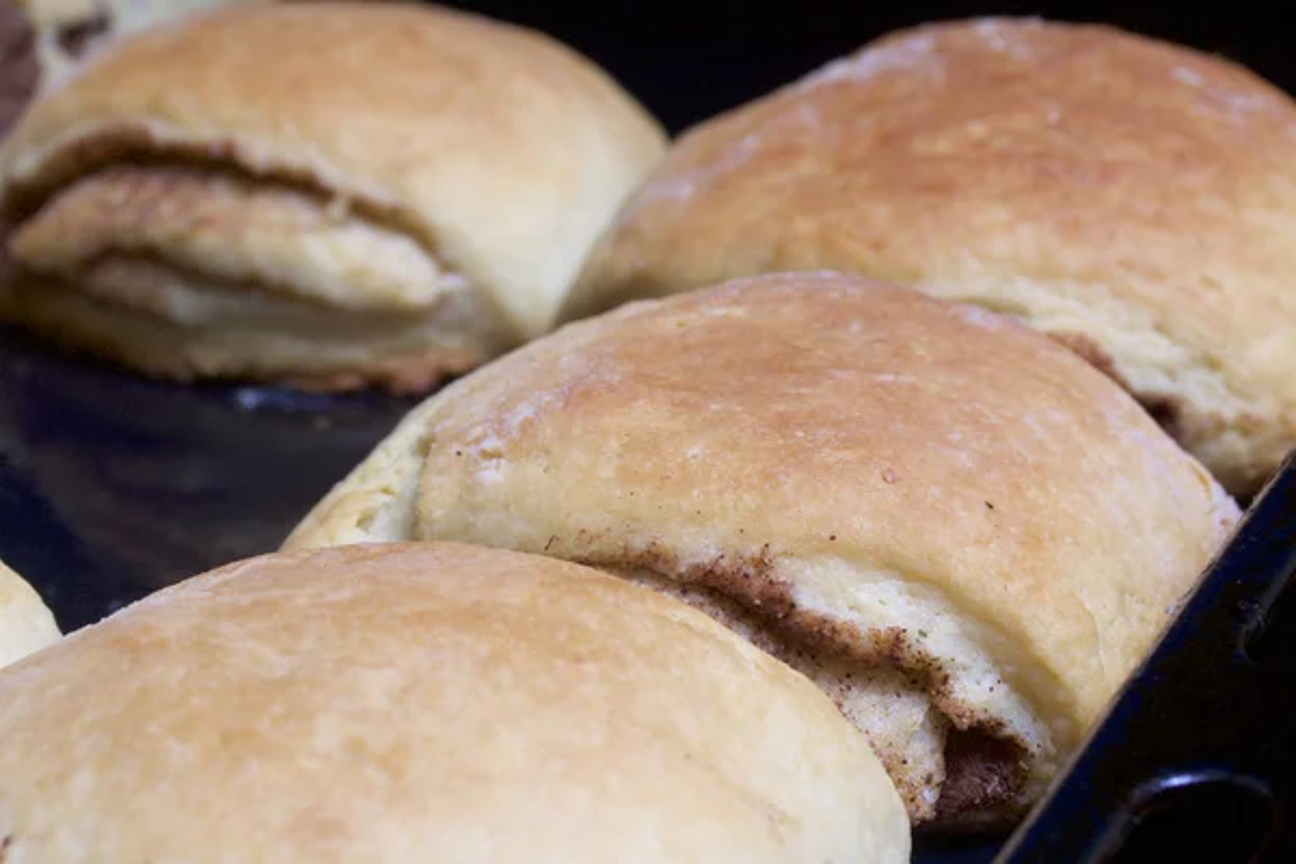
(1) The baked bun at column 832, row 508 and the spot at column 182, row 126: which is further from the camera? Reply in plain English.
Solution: Farther: the spot at column 182, row 126
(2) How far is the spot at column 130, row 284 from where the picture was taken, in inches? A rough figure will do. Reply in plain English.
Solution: About 14 in.
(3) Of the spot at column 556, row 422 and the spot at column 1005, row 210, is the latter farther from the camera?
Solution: Yes.
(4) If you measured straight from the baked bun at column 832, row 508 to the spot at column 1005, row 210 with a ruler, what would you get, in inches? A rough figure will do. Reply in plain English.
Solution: Straight line: 3 in.
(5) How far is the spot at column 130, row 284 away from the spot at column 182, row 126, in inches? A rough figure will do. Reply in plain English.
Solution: ~1 in
